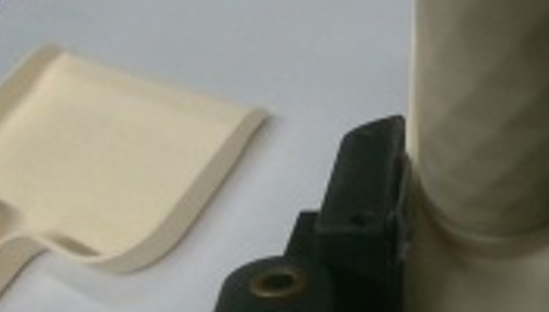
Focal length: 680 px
Compare the spot at pixel (541, 188) with the spot at pixel (201, 248): which one is closer to the camera?
[A] the spot at pixel (541, 188)
[B] the spot at pixel (201, 248)
Answer: A
Quick one: depth of the spot at pixel (160, 132)?
[A] 9.0 centimetres
[B] 18.2 centimetres
[C] 36.7 centimetres
Answer: C
Can you tell if the spot at pixel (407, 145) is closer to the camera than the spot at pixel (176, 301)?
[A] No
[B] Yes
Answer: B
Guess how far the spot at pixel (282, 39) is from the lens.
[A] 72.2 centimetres
[B] 37.4 centimetres
Answer: B
In this picture, how far from the camera is the spot at pixel (319, 67)?
[A] 69.1 centimetres
[B] 34.8 centimetres
Answer: B
